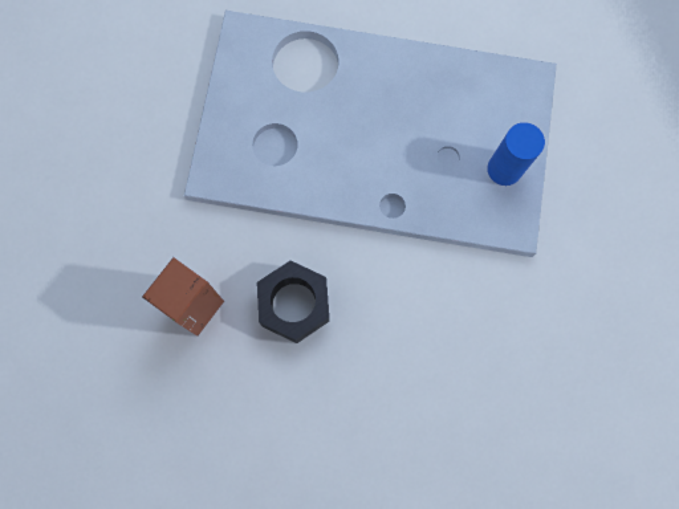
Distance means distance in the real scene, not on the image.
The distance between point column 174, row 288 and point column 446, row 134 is 19 cm.
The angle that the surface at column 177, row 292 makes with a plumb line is 90 degrees.
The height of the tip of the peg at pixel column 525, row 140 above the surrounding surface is 4 cm.
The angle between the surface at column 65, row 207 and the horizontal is 0 degrees.
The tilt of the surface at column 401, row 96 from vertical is 90 degrees.
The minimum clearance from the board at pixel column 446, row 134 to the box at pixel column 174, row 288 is 5 cm.
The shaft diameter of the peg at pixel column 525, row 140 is 2 cm.
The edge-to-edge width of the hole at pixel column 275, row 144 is 3 cm.
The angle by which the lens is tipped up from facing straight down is 13 degrees.
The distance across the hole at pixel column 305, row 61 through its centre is 4 cm.
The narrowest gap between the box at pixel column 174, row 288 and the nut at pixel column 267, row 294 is 2 cm.
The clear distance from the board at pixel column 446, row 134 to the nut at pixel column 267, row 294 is 3 cm.
